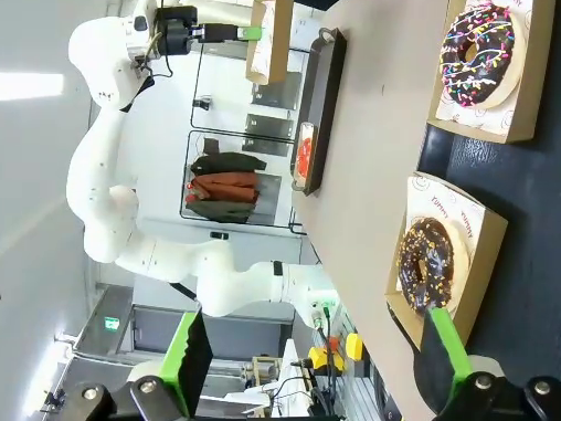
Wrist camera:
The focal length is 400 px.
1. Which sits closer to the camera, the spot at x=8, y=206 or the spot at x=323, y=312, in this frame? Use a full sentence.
Of the spot at x=323, y=312 and the spot at x=8, y=206, the one nearer the lens is the spot at x=323, y=312.
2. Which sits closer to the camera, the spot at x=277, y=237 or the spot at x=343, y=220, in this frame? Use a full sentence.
Of the spot at x=343, y=220 and the spot at x=277, y=237, the one nearer the lens is the spot at x=343, y=220.
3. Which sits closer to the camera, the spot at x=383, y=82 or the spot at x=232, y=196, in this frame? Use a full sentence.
Of the spot at x=232, y=196 and the spot at x=383, y=82, the one nearer the lens is the spot at x=383, y=82.
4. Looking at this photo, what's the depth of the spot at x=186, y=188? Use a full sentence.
Looking through the camera, the spot at x=186, y=188 is about 4.15 m away.
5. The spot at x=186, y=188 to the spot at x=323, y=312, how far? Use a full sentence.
Going straight from the spot at x=186, y=188 to the spot at x=323, y=312 covers 3.31 m.
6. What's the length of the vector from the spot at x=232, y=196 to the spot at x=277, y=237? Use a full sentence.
The 3D distance between the spot at x=232, y=196 and the spot at x=277, y=237 comes to 0.80 m.
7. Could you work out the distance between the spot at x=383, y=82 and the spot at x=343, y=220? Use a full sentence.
Measured point to point, the spot at x=383, y=82 and the spot at x=343, y=220 are 0.25 m apart.
